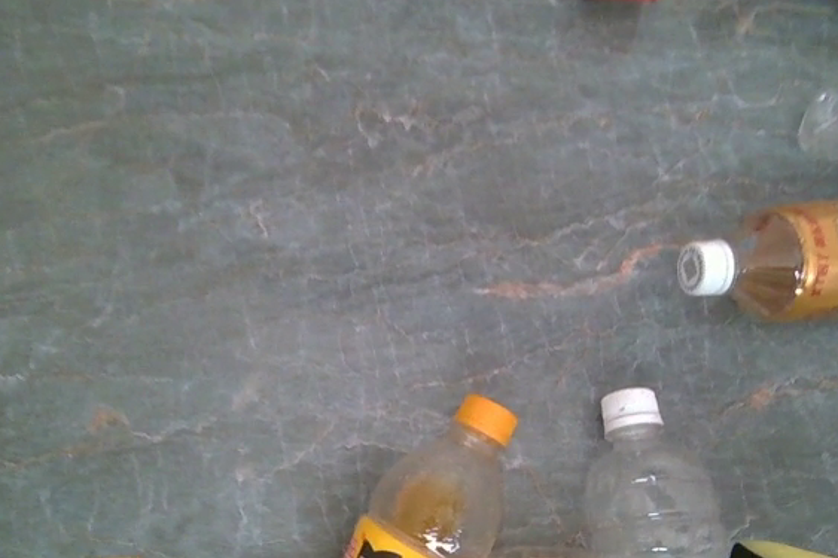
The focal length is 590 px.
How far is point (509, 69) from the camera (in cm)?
37.8
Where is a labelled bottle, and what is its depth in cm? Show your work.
Location: (813, 259)
Endpoints: (793, 204), (796, 319)
Apparent size = sqrt((796 - 793)^2 + (319 - 204)^2) = 115 px
True size ≈ 6.3 cm
Depth = focal length * true size / apparent size = 590 * 6.3 / 115 = 32.3 cm
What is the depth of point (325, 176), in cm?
35.3
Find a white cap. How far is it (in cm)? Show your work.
Location: (707, 262)
Endpoints: (677, 267), (734, 267)
Apparent size = 734 - 677 = 57 px
True size ≈ 3.0 cm
Depth = focal length * true size / apparent size = 590 * 3.0 / 57 = 31.1 cm
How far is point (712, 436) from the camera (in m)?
0.34
